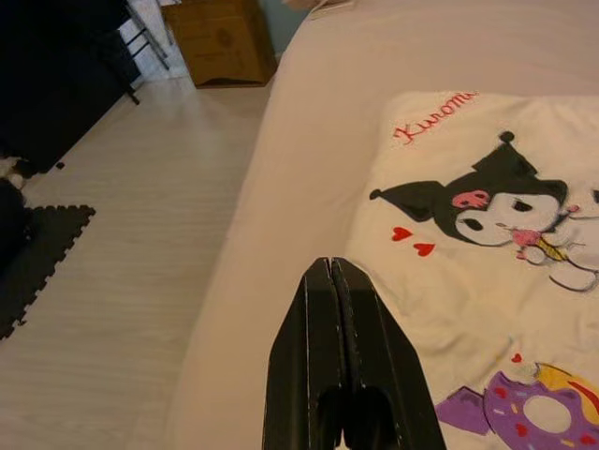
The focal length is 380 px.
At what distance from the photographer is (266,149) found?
2.584 feet

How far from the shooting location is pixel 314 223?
0.631 metres

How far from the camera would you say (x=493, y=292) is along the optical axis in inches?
15.45

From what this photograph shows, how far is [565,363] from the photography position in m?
0.336

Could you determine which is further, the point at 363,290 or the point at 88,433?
the point at 88,433

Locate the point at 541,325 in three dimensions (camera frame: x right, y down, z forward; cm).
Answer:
(22.2, 9.4, 36.4)

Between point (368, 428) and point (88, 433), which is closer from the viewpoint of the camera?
point (368, 428)

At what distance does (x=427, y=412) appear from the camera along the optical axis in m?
0.066

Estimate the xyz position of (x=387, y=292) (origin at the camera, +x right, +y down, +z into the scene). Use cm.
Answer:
(9.3, 7.6, 44.2)

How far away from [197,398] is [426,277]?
1.080ft

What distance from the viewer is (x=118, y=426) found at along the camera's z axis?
0.908 metres

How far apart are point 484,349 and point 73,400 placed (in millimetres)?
1038

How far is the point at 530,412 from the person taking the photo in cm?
31.7

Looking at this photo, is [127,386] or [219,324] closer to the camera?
[219,324]

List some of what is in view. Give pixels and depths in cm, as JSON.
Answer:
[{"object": "printed blanket", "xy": [488, 233], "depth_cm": 44.1}]

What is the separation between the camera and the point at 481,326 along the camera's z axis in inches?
14.58

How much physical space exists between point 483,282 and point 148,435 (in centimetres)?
85.0

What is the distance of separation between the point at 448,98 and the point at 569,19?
58.3cm
